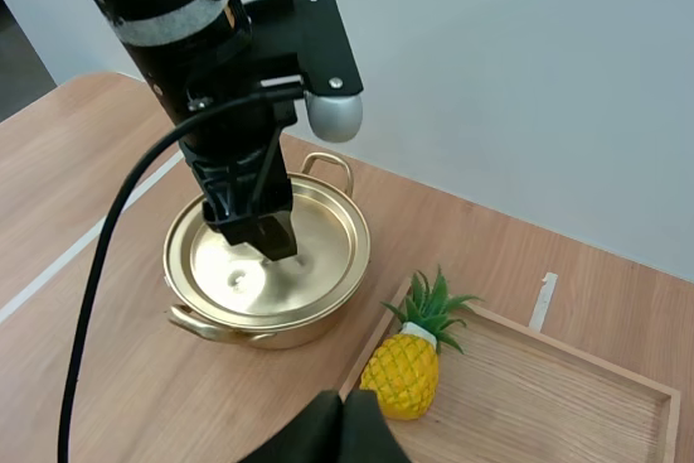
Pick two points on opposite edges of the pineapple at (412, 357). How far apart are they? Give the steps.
Physical size ≈ 12.6 cm
Edges: (394, 418), (440, 272)
Size in pixels = √((440 - 394)² + (418 - 272)²) = 153 px
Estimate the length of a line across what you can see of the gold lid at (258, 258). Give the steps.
Physical size ≈ 16.6 cm
Edges: (168, 281), (368, 231)
Size in pixels = √((368 - 168)² + (281 - 231)²) = 206 px
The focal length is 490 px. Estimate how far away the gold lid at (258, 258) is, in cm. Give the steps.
Distance = focal length · physical size / size in pixels = 490 · 16.6 / 206 = 39.5 cm
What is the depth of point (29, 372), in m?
0.41
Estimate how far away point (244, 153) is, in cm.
27.5
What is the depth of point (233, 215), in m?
0.26
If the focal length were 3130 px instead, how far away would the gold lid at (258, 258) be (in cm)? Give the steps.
Distance = focal length · physical size / size in pixels = 3130 · 16.6 / 206 = 252.2 cm
